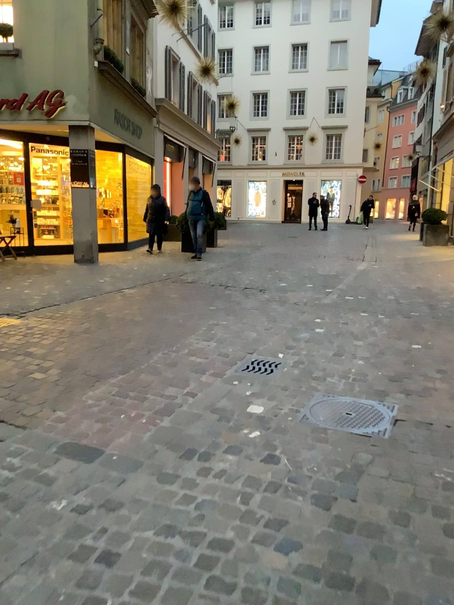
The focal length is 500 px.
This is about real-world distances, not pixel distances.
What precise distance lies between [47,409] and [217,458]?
1167mm

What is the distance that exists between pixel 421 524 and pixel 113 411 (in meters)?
1.78

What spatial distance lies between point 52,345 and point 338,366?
2356 mm

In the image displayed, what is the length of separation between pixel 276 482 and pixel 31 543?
1.03 metres

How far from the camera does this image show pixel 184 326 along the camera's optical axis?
16.2 ft

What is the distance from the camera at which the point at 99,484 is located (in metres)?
2.24

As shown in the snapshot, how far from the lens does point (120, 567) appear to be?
1.72m

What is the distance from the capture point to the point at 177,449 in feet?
8.44

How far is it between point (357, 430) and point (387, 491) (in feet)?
2.02

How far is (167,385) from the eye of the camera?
3.44 metres

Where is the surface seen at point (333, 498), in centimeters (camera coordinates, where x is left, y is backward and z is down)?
(-46, -213, 86)

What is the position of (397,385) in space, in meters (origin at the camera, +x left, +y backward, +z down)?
(-1.18, -3.47, 0.62)

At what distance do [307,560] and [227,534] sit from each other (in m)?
0.31

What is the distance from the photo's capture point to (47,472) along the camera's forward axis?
232cm

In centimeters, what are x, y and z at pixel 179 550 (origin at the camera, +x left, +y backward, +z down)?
(17, -180, 91)

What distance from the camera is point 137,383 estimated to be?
11.4 feet

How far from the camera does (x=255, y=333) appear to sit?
4.78 metres

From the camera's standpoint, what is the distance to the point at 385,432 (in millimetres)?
2754
